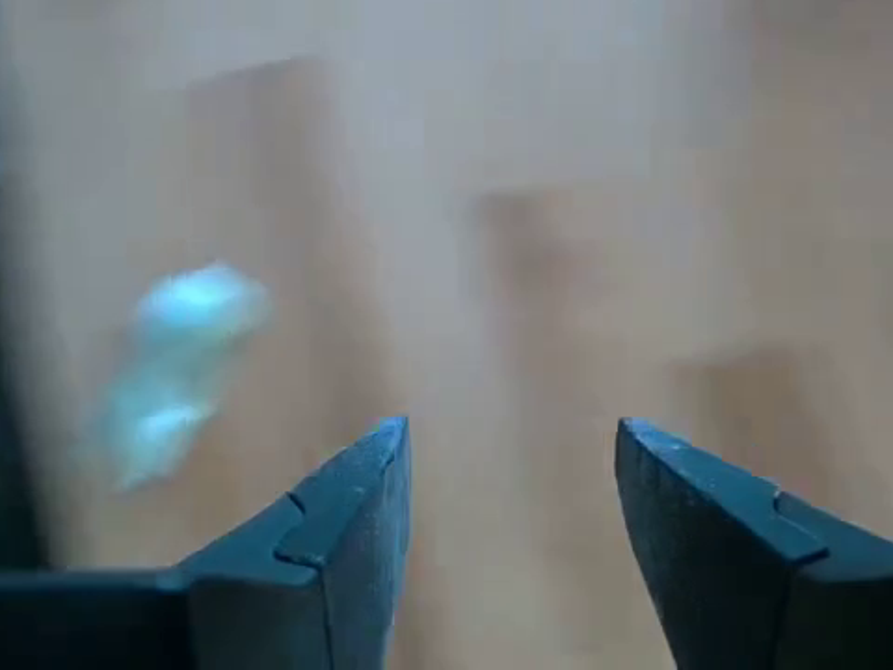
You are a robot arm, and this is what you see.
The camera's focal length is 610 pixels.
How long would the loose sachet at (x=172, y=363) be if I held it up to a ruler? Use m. about 0.070 metres
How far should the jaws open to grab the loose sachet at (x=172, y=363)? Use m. about 0.029 metres
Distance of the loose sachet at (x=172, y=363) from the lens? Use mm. about 176 millimetres
